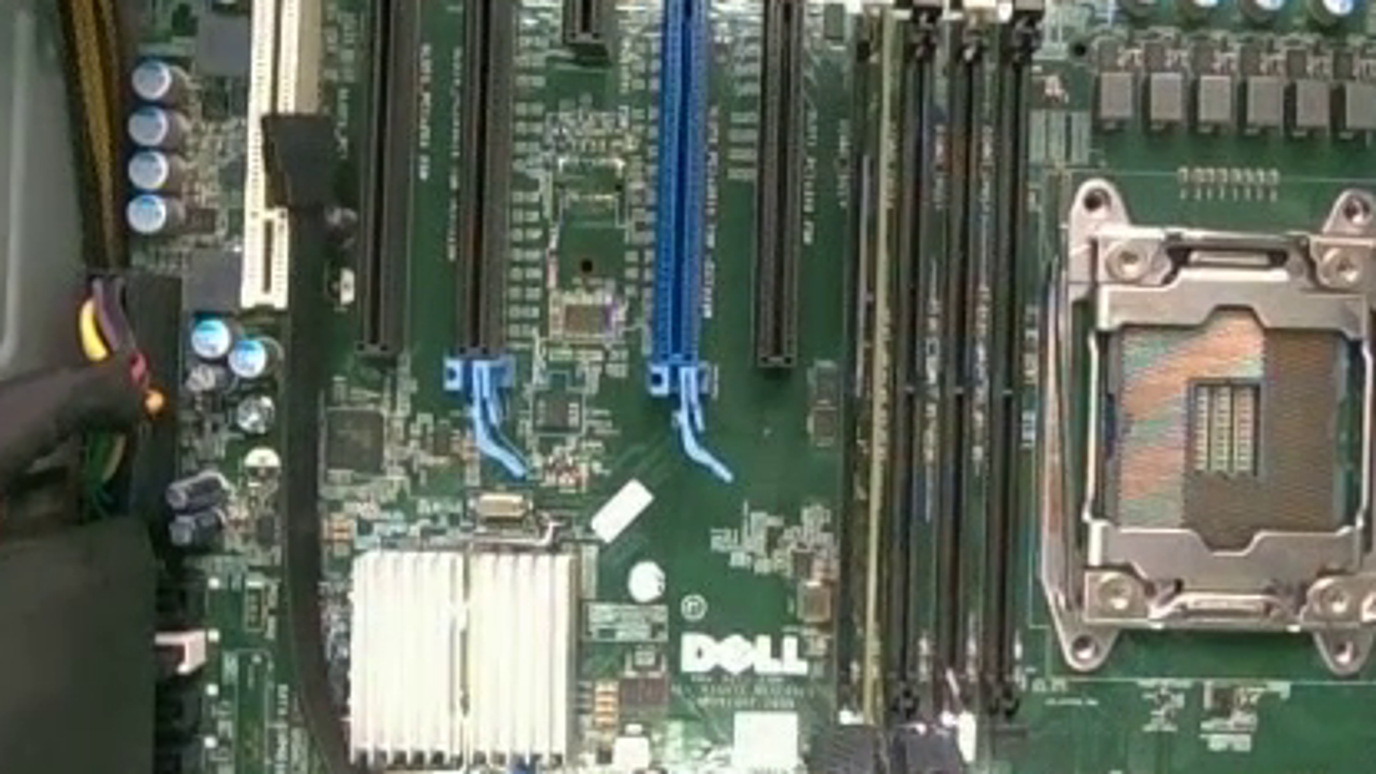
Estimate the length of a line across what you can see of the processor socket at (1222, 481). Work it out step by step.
Real span ~ 8.3 cm
Edges: (1222, 233), (1222, 630)
Apparent span = 630 - 233 = 397 px
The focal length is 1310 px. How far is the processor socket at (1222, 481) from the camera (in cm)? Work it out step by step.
Depth = focal length * real span / apparent span = 1310 * 8.3 / 397 = 27.4 cm
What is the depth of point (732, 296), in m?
0.274
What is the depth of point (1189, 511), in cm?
27.3
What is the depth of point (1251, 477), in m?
0.274
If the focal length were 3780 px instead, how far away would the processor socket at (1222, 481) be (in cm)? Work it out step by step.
Depth = focal length * real span / apparent span = 3780 * 8.3 / 397 = 79.0 cm
